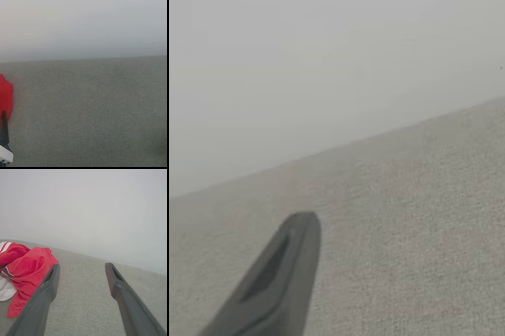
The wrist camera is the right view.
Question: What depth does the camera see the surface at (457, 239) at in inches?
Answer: 12.4 in

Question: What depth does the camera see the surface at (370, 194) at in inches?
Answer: 15.4 in

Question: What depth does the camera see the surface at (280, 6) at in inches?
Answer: 22.9 in

